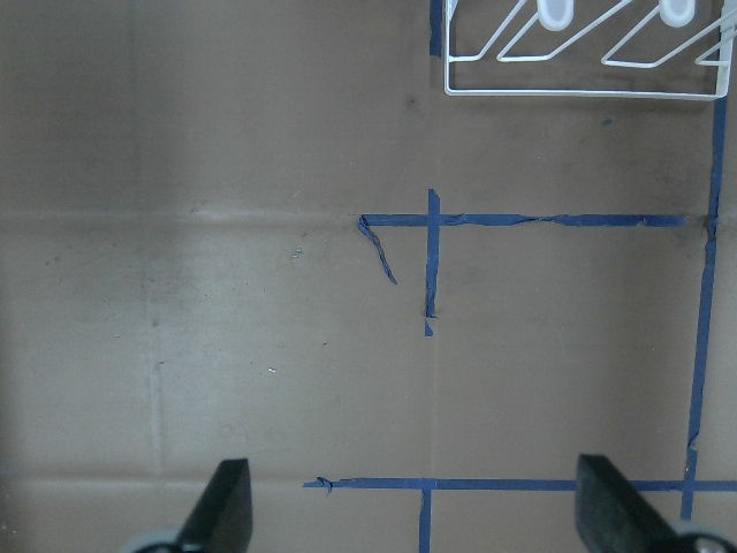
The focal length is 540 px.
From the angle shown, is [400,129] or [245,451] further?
[245,451]

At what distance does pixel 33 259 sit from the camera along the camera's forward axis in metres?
0.469

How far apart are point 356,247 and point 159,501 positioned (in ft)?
0.985

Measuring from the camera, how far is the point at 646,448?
1.583ft

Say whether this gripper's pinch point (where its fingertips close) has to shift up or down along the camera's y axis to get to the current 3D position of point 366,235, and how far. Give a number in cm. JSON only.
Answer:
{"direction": "up", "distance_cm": 9.3}

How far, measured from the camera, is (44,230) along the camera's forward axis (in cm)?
46.5

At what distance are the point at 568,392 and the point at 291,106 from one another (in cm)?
34.6

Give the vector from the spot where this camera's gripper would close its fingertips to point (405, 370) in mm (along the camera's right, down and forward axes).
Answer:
(19, 26, 317)

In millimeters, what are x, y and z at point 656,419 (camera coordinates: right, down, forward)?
(256, 129, 479)

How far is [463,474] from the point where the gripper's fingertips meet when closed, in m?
0.358

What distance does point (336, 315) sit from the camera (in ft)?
1.546

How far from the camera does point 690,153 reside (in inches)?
17.66

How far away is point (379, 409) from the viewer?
0.482 m

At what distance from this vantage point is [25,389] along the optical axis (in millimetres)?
485

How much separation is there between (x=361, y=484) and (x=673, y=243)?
0.348m

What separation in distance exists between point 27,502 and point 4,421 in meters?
0.082

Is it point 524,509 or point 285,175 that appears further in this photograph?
point 524,509

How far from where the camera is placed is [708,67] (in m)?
0.438

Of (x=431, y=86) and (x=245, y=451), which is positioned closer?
(x=431, y=86)

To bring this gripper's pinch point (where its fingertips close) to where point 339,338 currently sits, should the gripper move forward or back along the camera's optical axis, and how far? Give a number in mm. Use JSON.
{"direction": "forward", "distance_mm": 314}

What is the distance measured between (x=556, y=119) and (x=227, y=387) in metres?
0.368

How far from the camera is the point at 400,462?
48.8 centimetres

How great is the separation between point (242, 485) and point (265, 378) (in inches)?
13.82

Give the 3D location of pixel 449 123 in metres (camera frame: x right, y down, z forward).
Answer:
(0.066, -0.128, 0.448)

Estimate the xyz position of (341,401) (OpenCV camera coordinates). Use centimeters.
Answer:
(-2.7, 11.2, 48.2)
